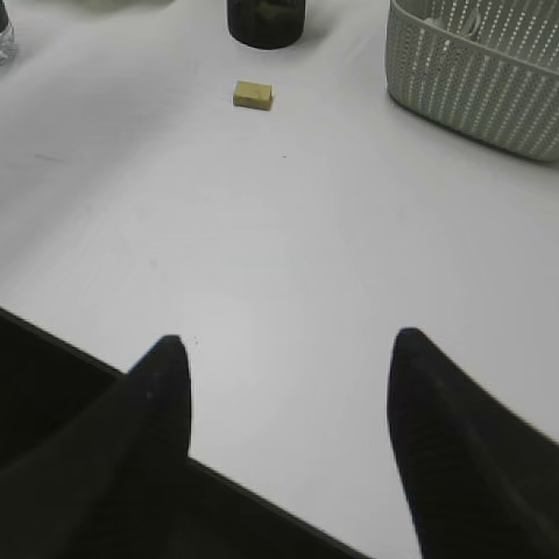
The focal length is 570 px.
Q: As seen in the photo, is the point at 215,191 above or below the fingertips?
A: above
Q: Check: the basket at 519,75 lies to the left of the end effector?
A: no
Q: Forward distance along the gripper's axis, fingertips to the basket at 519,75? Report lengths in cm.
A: 34.4 cm
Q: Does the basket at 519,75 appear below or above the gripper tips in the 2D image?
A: above
